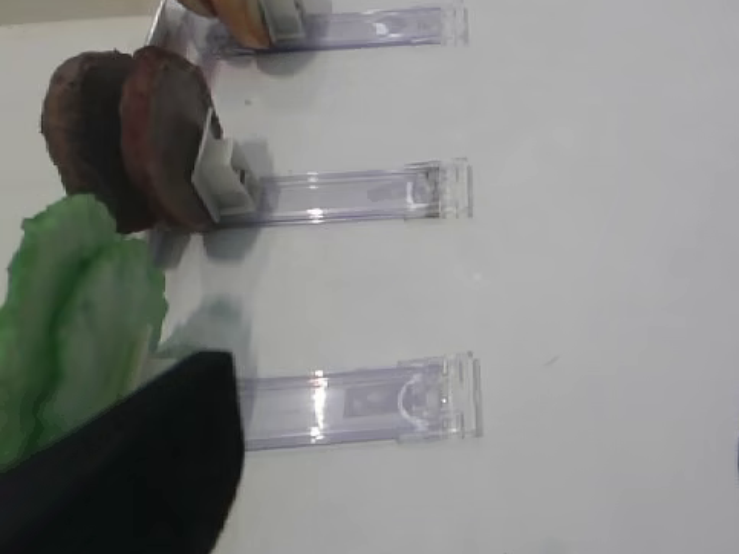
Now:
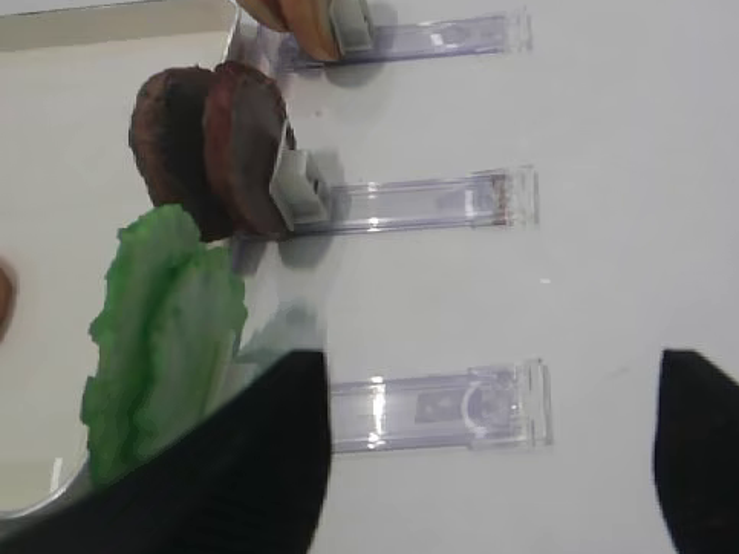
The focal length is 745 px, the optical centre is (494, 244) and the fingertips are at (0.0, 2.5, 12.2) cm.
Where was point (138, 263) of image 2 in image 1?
[44, 255]
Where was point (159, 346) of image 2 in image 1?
[68, 341]
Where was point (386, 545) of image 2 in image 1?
[309, 541]
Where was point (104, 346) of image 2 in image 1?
[6, 341]
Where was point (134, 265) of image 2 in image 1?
[39, 257]
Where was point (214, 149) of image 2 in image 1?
[132, 137]
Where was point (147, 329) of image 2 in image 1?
[54, 324]
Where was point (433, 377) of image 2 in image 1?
[361, 371]
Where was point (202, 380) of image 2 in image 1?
[116, 375]
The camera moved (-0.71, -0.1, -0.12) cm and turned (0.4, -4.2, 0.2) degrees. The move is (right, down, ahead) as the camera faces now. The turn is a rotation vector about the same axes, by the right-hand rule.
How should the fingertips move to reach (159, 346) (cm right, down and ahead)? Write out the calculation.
Match in image 1: (68, 341)
Lens distortion: small
Without the rotation = (68, 341) rotated by (-0.4, 4.2, -0.2) degrees = (138, 344)
Parallax in x = 138 - 159 = -21 px
Pixels from centre = 138 - 494 = -356 px
Depth = (focal length · move right - pixels from centre · move ahead) / parallax = (745 · (-0.71) - (-356) · (-0.12)) / (-21) = (-528.95 - 42.72) / (-21) = -571.67 / (-21) = 27.2 cm
Right of the camera = (x - centre x) · depth / focal length = (159 - 494) · 27.2 / 745 = -12.2 cm
Down from the camera = (y - centre y) · depth / focal length = (346 - 244) · 27.2 / 745 = 3.7 cm
From the fingertips = (right, down, depth) - fingertips = (-12.2, 3.7, 27.2) - (0.0, 2.5, 12.2) = (-12.2, 1.2, 15.0) cm
Between the fingers? no
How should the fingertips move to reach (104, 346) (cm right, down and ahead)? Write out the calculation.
Match in image 1: (6, 341)
Lens distortion: small
Without the rotation = (6, 341) rotated by (-0.4, 4.2, -0.2) degrees = (81, 344)
Parallax in x = 81 - 104 = -23 px
Pixels from centre = 81 - 494 = -413 px
Depth = (focal length · move right - pixels from centre · move ahead) / parallax = (745 · (-0.71) - (-413) · (-0.12)) / (-23) = (-528.95 - 49.56) / (-23) = -578.51 / (-23) = 25.2 cm
Right of the camera ≈ -13.0 cm
Down from the camera ≈ 3.4 cm
From the fingertips = (right, down, depth) - fingertips = (-13.0, 3.4, 25.2) - (0.0, 2.5, 12.2) = (-13.0, 0.9, 13.0) cm
Between the fingers? no
